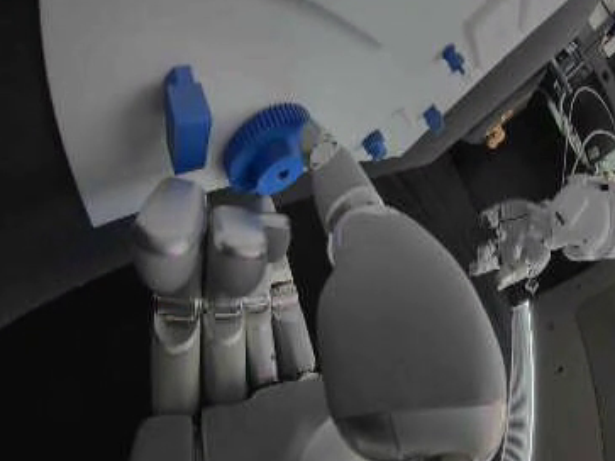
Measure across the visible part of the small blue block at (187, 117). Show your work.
Actual size ≈ 3.3 cm
Endpoints: (184, 66), (191, 171)
Size in the image = √((191 - 184)² + (171 - 66)²) = 105 px
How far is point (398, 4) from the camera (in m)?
0.091
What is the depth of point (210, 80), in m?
0.081
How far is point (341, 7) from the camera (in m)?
0.083
